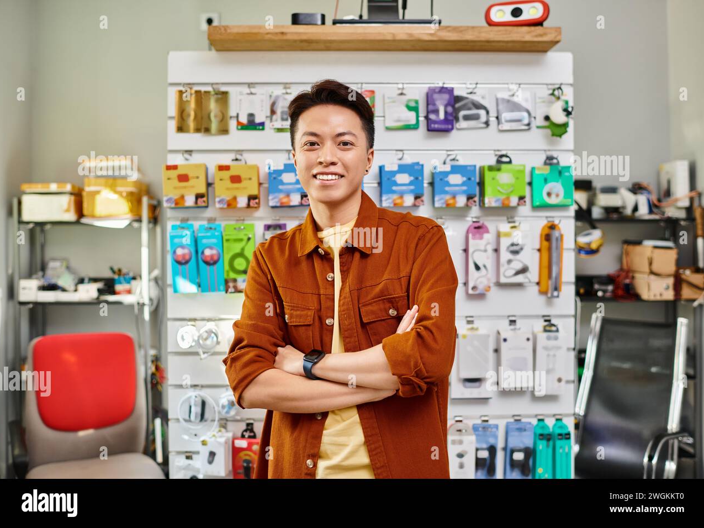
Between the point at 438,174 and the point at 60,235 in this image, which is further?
the point at 60,235

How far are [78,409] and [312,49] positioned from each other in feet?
7.14

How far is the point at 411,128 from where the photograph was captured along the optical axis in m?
2.72

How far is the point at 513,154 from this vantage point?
9.07ft

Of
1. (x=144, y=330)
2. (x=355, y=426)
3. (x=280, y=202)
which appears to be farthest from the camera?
(x=144, y=330)

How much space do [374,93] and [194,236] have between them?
1244mm

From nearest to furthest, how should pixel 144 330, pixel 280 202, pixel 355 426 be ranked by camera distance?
pixel 355 426 → pixel 280 202 → pixel 144 330

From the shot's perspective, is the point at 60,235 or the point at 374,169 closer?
the point at 374,169

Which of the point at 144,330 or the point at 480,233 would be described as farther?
the point at 144,330

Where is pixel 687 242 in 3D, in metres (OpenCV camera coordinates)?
(2.21, -0.14, 3.28)

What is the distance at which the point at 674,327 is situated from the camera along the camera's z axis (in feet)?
9.28

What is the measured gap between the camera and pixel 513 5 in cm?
261

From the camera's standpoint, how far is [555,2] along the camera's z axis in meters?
3.41

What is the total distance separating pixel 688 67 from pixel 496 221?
177 cm

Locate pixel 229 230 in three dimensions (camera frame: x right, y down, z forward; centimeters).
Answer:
(-66, -18, 268)

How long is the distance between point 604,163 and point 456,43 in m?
1.56

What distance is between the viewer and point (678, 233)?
3299mm

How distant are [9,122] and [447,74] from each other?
2878 mm

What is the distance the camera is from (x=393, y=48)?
2.68 m

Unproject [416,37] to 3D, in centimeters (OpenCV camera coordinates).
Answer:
(33, -116, 254)

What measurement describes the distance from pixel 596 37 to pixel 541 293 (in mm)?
1972

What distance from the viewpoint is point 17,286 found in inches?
126

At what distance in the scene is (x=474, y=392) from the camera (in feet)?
9.02
